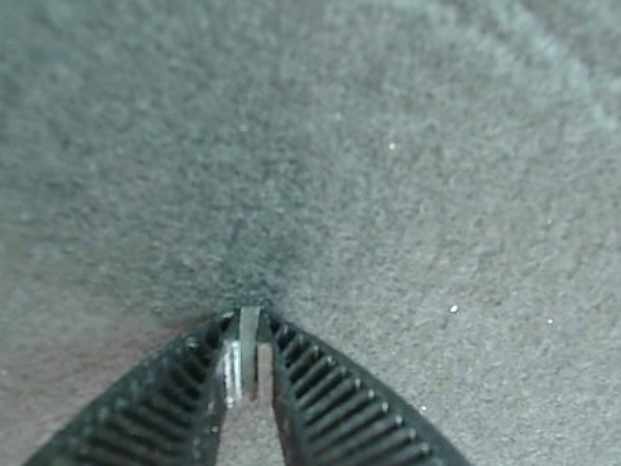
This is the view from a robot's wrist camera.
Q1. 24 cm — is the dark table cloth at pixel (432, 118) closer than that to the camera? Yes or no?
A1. yes

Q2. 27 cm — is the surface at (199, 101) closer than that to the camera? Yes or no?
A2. yes

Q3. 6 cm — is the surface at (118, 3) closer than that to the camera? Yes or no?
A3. no

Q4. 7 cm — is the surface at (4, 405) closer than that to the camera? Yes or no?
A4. no

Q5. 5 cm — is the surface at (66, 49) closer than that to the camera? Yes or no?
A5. no

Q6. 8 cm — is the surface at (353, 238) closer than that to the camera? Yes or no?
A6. no

